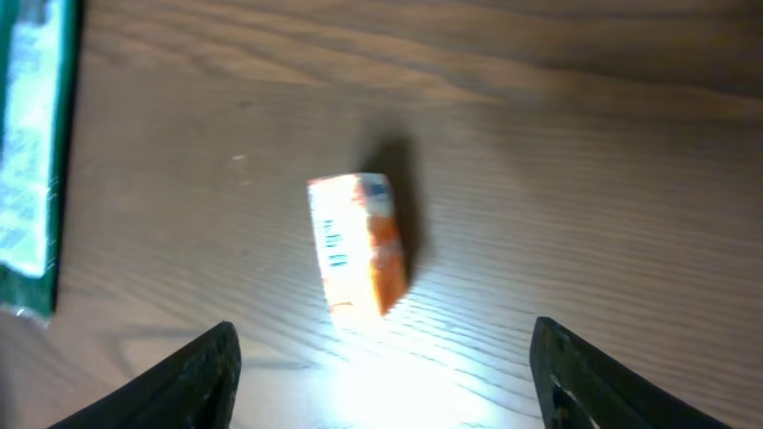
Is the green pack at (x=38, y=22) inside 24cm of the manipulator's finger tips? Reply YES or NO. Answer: NO
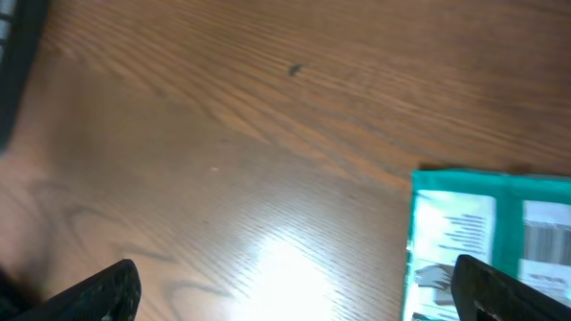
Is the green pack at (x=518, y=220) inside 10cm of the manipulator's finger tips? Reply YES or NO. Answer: NO
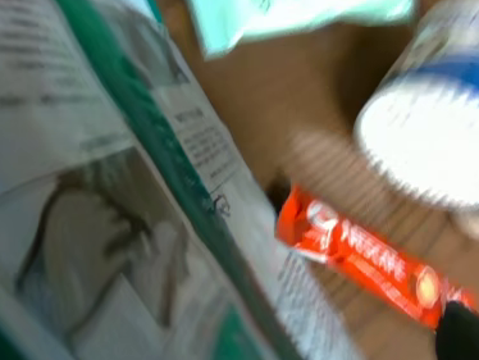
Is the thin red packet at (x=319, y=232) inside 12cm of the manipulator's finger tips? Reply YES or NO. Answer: YES
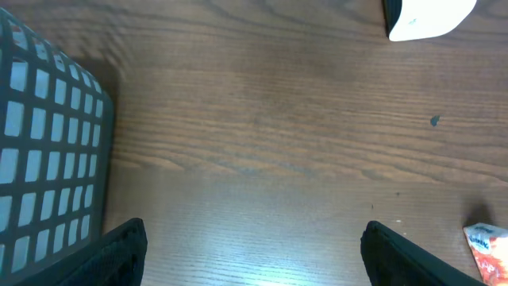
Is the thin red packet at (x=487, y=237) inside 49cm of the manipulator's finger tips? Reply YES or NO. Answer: YES
